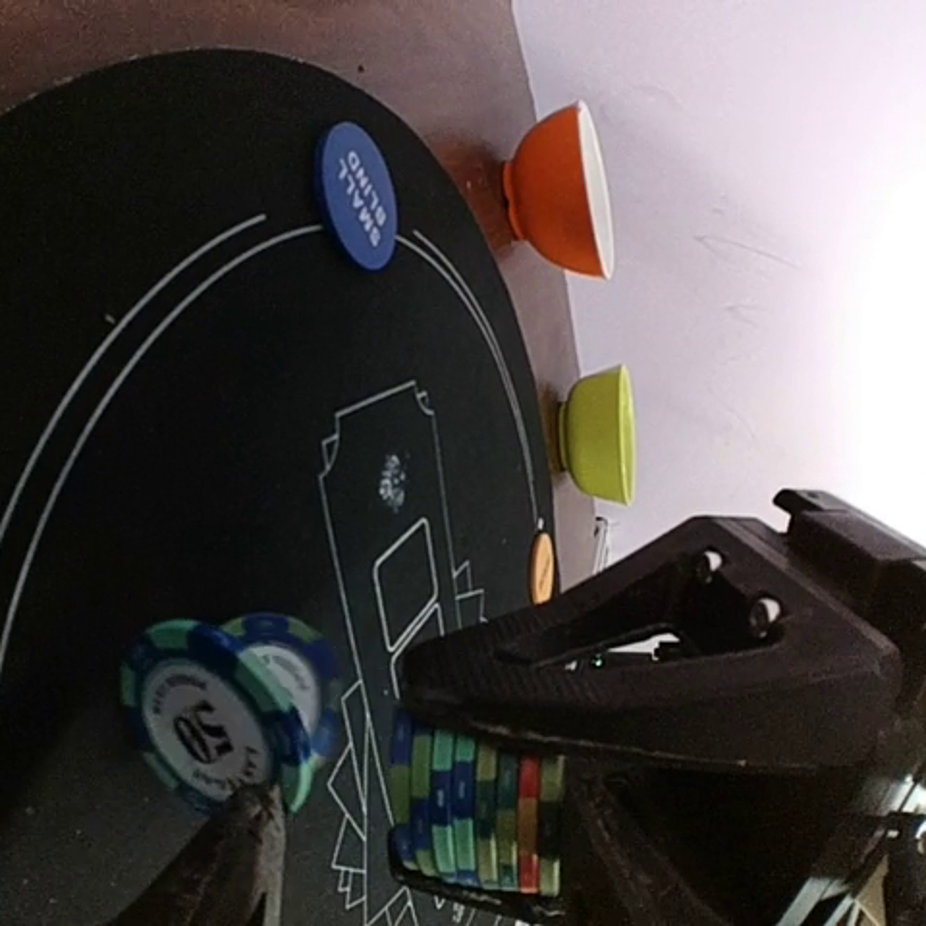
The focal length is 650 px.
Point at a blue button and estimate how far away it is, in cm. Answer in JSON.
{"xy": [350, 178], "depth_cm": 18.4}
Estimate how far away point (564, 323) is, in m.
0.540
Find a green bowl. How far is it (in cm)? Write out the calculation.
Location: (599, 409)
Edge pixels: (596, 375), (596, 496)
Size in pixels = 496 - 375 = 121 px
Real size ≈ 9.3 cm
Distance from the camera = focal length · real size / size in pixels = 650 · 9.3 / 121 = 50.0 cm
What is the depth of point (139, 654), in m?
0.104
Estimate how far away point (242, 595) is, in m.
0.144
